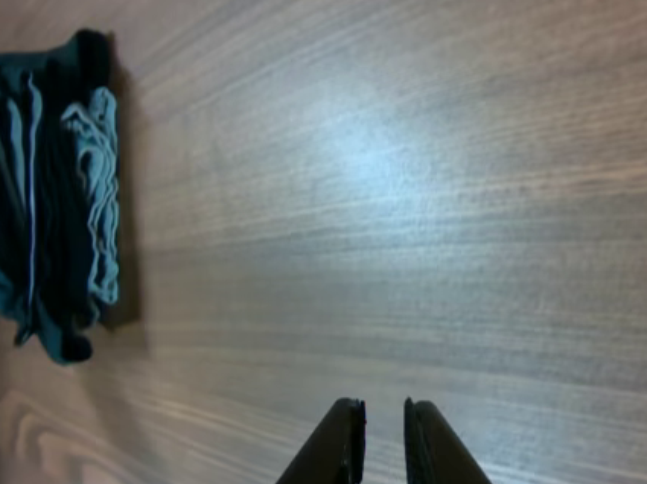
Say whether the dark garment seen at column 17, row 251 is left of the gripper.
Yes.

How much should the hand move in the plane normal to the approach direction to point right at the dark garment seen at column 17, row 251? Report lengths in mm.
Left by 305 mm / down by 106 mm.

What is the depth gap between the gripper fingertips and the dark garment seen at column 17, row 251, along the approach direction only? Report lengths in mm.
291 mm.

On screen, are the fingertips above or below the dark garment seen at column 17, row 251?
Below.

